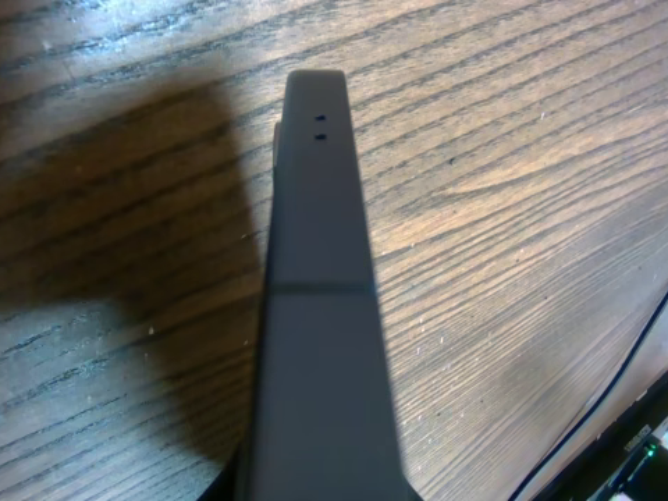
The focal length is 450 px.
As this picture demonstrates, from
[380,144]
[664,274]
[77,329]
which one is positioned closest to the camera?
[77,329]

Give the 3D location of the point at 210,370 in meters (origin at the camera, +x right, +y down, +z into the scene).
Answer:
(-0.032, 0.031, 0.115)

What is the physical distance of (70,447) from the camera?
10.0 centimetres

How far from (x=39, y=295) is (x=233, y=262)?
0.127ft

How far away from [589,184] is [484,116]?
0.289 ft

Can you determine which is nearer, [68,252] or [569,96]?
[68,252]

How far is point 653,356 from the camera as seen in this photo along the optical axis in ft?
1.451

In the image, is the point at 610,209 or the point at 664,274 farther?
the point at 664,274

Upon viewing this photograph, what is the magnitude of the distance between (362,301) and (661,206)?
27.7 centimetres

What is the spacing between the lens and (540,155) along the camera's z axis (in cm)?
16.1

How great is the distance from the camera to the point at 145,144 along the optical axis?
81 millimetres

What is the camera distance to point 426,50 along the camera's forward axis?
0.361 feet

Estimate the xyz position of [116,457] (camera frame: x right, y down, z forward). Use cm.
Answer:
(-5.4, 5.1, 10.9)

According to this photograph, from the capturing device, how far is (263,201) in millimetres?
102

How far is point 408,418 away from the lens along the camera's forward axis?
192 mm

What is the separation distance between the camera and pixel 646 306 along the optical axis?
339 mm

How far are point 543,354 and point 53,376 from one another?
0.242 meters

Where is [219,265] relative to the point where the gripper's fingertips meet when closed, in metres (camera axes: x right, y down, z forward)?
(-0.022, -0.031, 0.007)

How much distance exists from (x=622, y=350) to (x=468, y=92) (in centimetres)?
32.5

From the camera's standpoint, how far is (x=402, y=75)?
0.358 feet

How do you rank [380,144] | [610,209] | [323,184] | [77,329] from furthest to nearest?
1. [610,209]
2. [380,144]
3. [77,329]
4. [323,184]

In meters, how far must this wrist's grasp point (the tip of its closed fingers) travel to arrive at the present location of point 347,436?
0.054

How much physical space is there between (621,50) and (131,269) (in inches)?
6.92

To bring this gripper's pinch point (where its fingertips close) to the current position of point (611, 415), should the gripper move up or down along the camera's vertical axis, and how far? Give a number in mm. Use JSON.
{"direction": "down", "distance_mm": 129}

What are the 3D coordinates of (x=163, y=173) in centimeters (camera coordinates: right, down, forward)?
(-3.3, -1.5, 8.5)

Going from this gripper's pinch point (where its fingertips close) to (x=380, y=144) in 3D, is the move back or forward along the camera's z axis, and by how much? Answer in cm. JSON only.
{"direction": "forward", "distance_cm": 1.9}

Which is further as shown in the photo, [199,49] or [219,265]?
[219,265]
